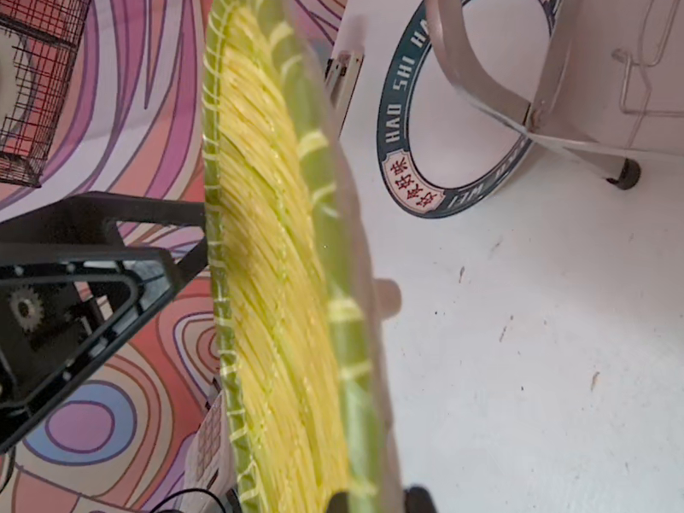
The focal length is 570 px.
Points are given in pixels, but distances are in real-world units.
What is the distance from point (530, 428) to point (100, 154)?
0.53 metres

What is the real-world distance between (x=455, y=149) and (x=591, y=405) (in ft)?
0.65

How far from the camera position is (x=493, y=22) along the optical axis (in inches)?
16.20

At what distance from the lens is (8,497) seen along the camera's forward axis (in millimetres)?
696

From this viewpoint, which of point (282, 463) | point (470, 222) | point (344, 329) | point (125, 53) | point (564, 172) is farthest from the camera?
point (125, 53)

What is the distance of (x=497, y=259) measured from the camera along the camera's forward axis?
1.224 feet

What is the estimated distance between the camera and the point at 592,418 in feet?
0.98

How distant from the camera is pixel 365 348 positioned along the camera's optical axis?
76 mm

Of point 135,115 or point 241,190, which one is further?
point 135,115

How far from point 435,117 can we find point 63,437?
21.78 inches

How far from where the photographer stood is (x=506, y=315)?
358 millimetres

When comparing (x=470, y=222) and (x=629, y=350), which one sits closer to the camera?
(x=629, y=350)

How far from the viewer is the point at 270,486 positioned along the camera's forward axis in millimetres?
179

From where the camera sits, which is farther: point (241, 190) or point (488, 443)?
point (488, 443)

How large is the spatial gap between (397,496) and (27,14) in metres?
0.64

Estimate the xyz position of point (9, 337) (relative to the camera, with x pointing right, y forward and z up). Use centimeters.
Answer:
(-11.2, 20.6, -2.4)

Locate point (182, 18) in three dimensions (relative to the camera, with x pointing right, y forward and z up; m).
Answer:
(-0.182, 0.644, 0.257)

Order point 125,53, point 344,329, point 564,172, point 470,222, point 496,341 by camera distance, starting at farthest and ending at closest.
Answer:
point 125,53 > point 470,222 > point 496,341 > point 564,172 > point 344,329

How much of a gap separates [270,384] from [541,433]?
0.21 m

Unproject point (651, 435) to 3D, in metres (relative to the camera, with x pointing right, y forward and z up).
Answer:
(0.145, 0.270, -0.077)

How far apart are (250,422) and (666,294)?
20.6cm

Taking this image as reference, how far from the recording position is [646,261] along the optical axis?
28.5cm

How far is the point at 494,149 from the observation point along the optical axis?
1.268 ft
